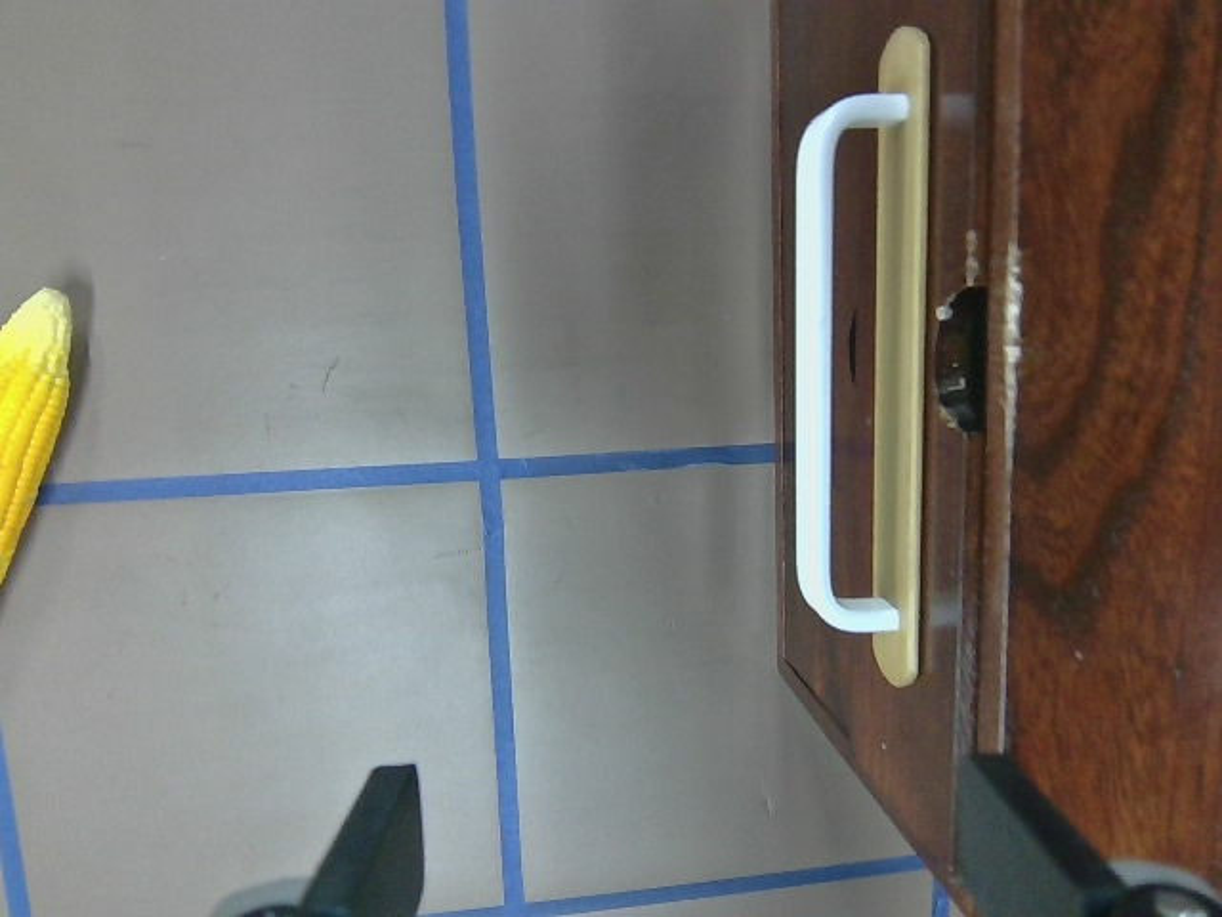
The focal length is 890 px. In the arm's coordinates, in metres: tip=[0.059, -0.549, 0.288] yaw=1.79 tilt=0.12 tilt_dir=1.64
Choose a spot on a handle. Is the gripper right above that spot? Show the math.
Handle: pixel (898, 109)
Where the gripper would land: (577, 504)
Gap right in the image ~ 0.089 m
Gap up in the image ~ 0.146 m
Image right, in the arm's axes = (cos(yaw), sin(yaw)) = (cos(1.79), sin(1.79)) = (-0.217, 0.976)
Image up, in the arm's axes = (-sin(yaw), cos(yaw)) = (-0.976, -0.217)
Move = gap right * image right + gap up * image up = 0.089 * (-0.217, 0.976) + 0.146 * (-0.976, -0.217) = (-0.162, 0.055) m
Goal = tip + move = (0.059, -0.549) + (-0.162, 0.055) = (-0.103, -0.494) m
Distance to move = sqrt((-0.162)**2 + 0.055**2) = 0.171 m
Lined up (within 0.02 m)? 0.171 >= 0.02, so no
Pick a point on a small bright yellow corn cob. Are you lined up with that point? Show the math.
Small bright yellow corn cob: pixel (35, 335)
Where the gripper would land: (577, 504)
Gap right in the image ~ -0.228 m
Gap up in the image ~ 0.088 m
Image right, in the arm's axes = (cos(yaw), sin(yaw)) = (cos(1.79), sin(1.79)) = (-0.217, 0.976)
Image up, in the arm's axes = (-sin(yaw), cos(yaw)) = (-0.976, -0.217)
Move = gap right * image right + gap up * image up = -0.228 * (-0.217, 0.976) + 0.088 * (-0.976, -0.217) = (-0.036, -0.242) m
Goal = tip + move = (0.059, -0.549) + (-0.036, -0.242) = (0.023, -0.791) m
Distance to move = sqrt((-0.036)**2 + (-0.242)**2) = 0.245 m
Lined up (within 0.02 m)? 0.245 >= 0.02, so no
